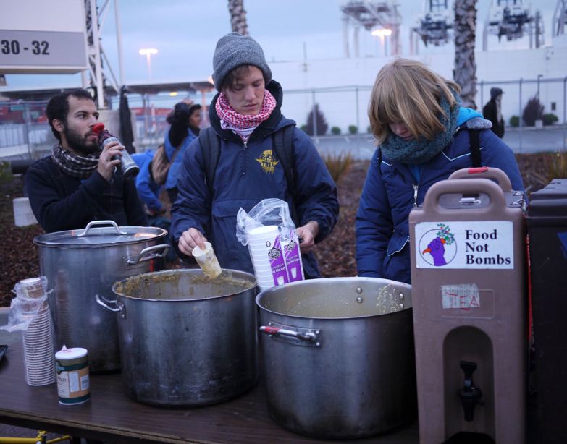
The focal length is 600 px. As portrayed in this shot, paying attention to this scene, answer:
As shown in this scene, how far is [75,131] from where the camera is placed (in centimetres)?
324

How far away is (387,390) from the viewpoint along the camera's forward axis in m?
1.53

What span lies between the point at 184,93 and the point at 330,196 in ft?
57.8

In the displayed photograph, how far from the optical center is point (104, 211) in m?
3.14

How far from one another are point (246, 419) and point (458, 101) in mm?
1272

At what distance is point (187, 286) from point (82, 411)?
54 centimetres

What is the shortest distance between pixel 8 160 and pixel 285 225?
1481 cm

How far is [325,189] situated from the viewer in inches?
106

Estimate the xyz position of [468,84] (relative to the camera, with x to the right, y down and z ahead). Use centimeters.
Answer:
(313, -234, 1022)

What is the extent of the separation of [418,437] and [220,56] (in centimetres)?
168

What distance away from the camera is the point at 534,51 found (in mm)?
36625

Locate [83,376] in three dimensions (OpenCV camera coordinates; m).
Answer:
(-0.61, 0.48, 1.85)

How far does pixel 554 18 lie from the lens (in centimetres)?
3897

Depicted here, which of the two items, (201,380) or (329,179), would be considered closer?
(201,380)

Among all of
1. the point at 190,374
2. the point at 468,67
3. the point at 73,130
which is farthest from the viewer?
the point at 468,67

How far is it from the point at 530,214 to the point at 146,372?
1.13 meters

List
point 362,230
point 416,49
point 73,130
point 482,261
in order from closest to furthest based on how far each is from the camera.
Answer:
point 482,261 < point 362,230 < point 73,130 < point 416,49

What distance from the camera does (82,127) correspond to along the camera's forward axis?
3.25 metres

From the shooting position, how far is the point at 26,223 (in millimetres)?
10508

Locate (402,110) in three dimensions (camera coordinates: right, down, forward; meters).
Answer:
(0.38, -0.36, 1.94)

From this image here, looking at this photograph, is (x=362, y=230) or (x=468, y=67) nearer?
(x=362, y=230)

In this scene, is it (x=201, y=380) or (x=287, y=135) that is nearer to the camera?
(x=201, y=380)

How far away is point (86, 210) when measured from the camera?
9.54ft
